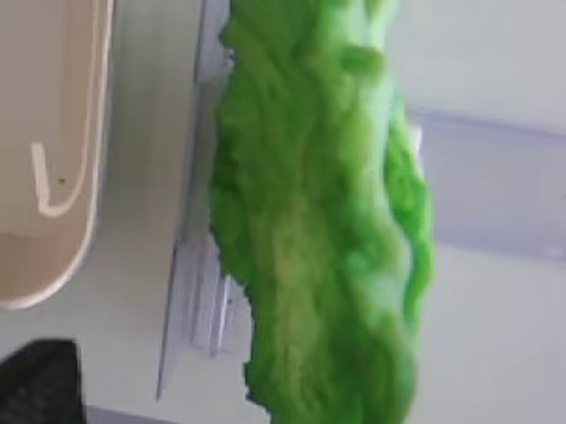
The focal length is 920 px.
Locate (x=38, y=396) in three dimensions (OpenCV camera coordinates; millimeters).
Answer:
(-28, 21, 109)

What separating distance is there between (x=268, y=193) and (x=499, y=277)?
0.077m

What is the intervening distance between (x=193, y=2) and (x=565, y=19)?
9.1 cm

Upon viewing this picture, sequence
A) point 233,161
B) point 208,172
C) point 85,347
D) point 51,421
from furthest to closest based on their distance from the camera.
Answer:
1. point 85,347
2. point 208,172
3. point 233,161
4. point 51,421

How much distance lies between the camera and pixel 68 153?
0.245 metres

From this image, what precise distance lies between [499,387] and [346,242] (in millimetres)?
147

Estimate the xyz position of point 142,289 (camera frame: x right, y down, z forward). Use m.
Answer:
(-0.038, 0.021, 0.255)

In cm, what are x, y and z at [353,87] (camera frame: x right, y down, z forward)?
(0.9, -1.6, 12.0)

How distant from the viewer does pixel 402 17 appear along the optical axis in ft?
0.730

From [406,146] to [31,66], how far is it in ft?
0.439

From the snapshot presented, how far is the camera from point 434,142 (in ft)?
0.753

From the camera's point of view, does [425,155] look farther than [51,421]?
Yes

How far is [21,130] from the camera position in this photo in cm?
24.6

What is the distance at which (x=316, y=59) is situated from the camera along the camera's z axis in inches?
4.95

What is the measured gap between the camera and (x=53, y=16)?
23.6cm

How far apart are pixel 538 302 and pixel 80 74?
0.132 metres

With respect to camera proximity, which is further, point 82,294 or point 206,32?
point 82,294

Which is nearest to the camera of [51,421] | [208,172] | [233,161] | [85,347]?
[51,421]

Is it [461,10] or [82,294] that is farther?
[82,294]

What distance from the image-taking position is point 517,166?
0.228m

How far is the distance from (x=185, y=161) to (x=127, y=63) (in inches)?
1.12

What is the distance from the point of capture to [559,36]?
0.217 metres

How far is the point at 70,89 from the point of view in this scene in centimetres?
24.0
